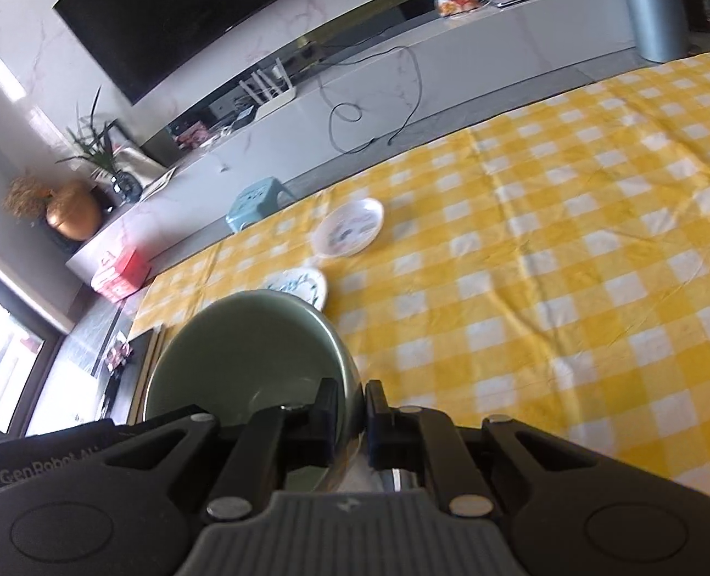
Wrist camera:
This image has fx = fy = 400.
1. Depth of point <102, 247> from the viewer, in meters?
about 1.964 m
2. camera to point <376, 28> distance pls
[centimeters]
about 146.0 cm
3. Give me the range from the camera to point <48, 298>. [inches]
about 80.2 in
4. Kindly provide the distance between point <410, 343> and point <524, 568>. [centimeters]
about 31.4 cm
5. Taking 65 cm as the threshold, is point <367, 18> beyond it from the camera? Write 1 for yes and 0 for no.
1
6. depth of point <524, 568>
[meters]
about 0.041 m
